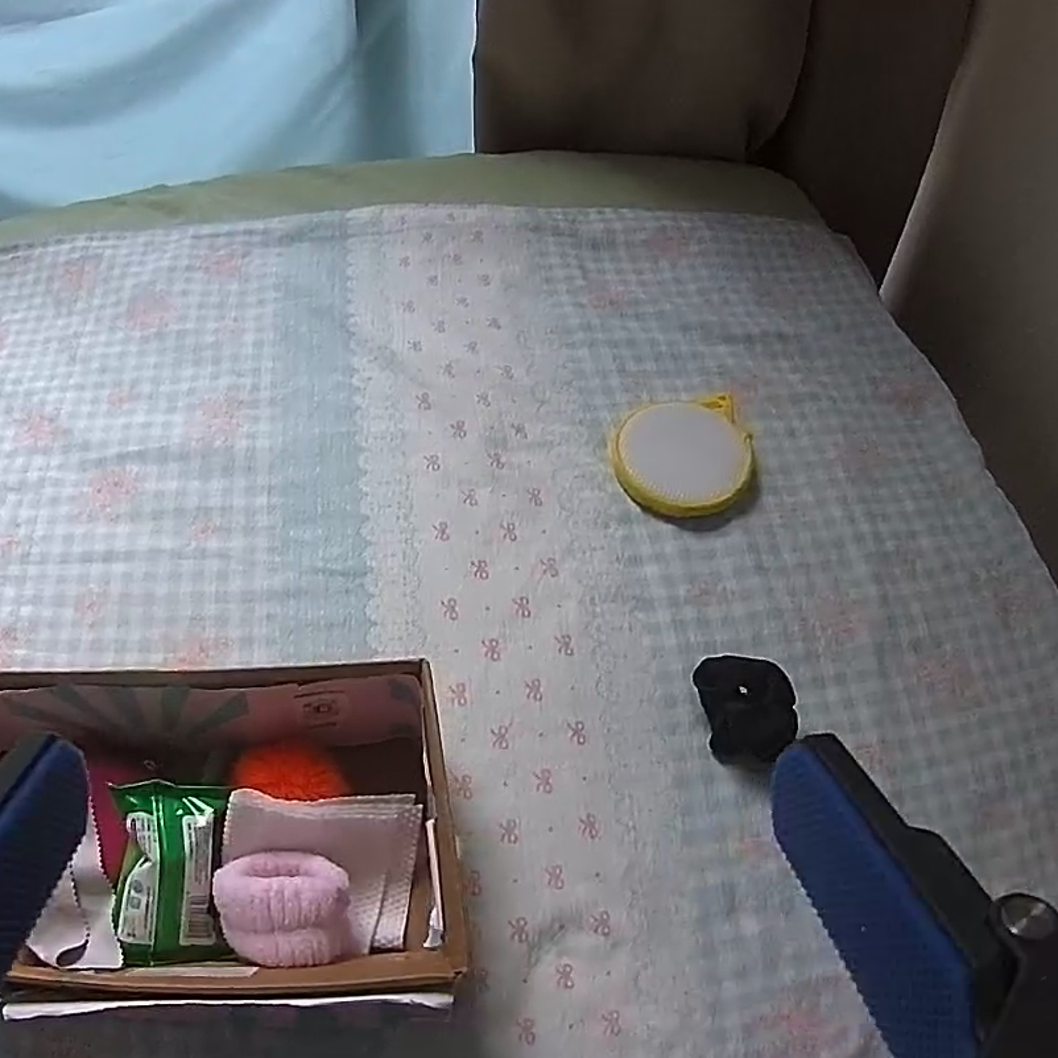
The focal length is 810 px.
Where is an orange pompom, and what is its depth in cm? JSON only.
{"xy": [289, 772], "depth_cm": 42.2}
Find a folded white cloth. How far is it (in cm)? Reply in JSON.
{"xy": [326, 825], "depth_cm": 41.1}
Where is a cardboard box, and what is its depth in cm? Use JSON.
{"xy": [445, 851], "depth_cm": 36.3}
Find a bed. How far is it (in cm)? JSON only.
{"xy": [187, 455], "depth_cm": 62.6}
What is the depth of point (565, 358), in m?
0.672
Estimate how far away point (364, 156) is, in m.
1.097
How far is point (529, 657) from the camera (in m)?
0.521
